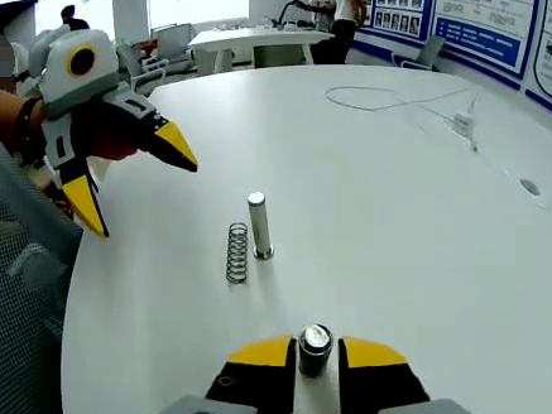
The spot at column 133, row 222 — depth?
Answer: Approx. 25.1 cm.
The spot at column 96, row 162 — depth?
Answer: Approx. 35.7 cm.
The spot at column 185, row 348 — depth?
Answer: Approx. 15.5 cm.
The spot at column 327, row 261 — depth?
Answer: Approx. 20.4 cm.
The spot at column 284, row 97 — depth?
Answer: Approx. 49.8 cm.
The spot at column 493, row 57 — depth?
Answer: Approx. 140.8 cm.
